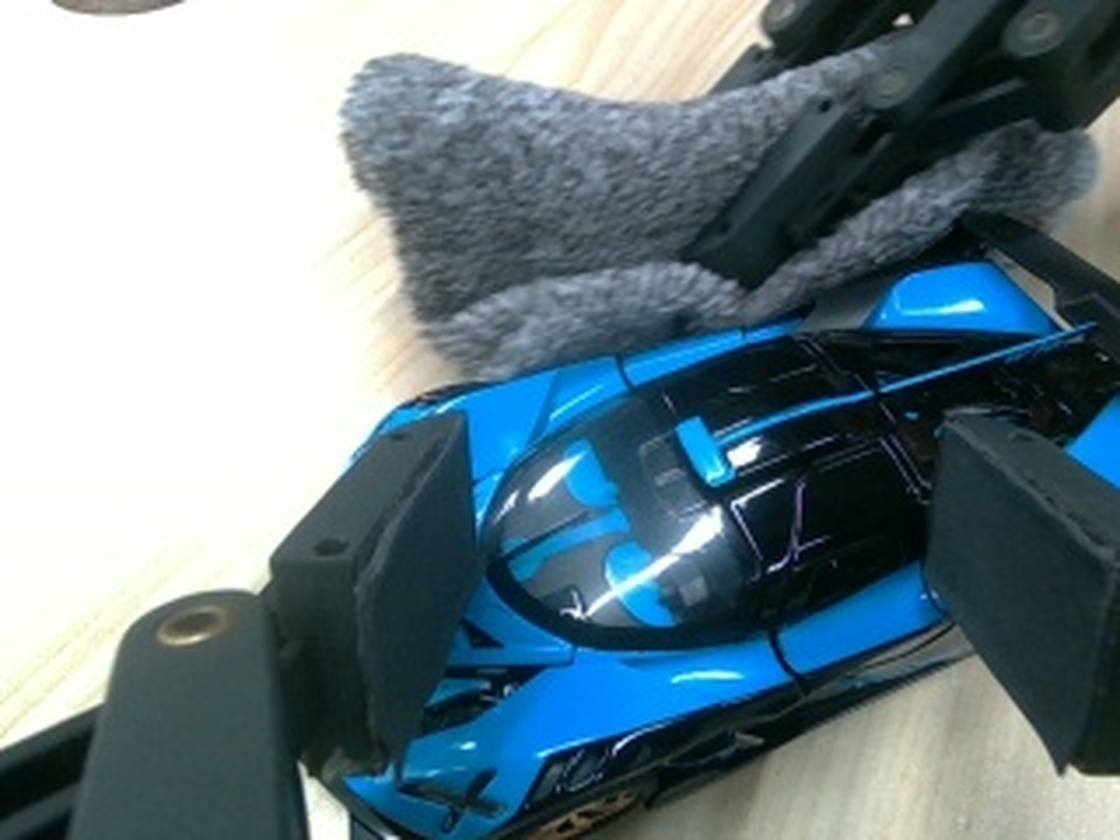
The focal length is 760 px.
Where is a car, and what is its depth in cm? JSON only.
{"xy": [705, 603], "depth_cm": 9.9}
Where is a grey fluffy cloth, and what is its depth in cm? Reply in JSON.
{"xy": [544, 187], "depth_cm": 12.4}
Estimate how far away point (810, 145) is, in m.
0.130
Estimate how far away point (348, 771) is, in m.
0.068
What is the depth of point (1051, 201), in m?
0.150
